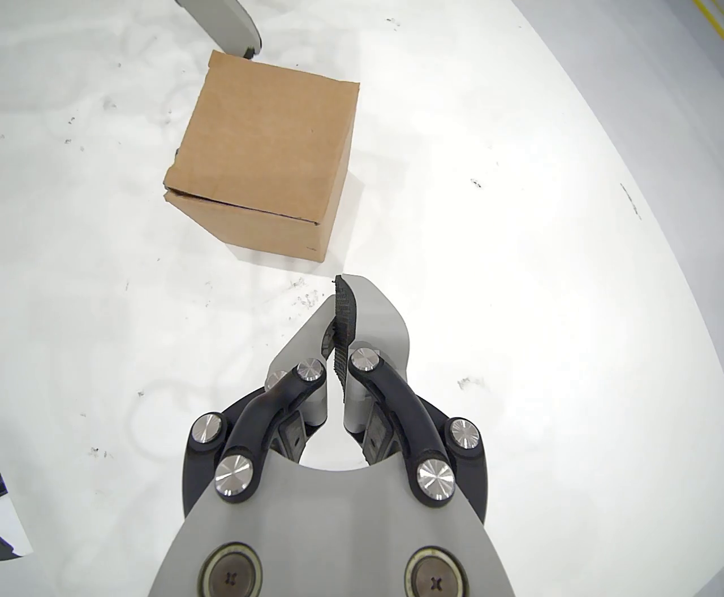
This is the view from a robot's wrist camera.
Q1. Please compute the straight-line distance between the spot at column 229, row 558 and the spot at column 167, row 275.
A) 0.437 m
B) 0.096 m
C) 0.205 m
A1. C) 0.205 m

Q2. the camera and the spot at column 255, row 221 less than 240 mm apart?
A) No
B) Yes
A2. B) Yes

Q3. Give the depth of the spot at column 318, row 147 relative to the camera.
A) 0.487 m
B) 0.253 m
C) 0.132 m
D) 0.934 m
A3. C) 0.132 m

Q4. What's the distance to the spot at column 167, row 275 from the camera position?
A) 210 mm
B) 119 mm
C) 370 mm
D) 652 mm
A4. A) 210 mm

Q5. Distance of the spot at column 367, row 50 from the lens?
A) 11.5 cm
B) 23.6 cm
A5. B) 23.6 cm

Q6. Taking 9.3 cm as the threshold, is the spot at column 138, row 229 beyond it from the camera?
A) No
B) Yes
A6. B) Yes

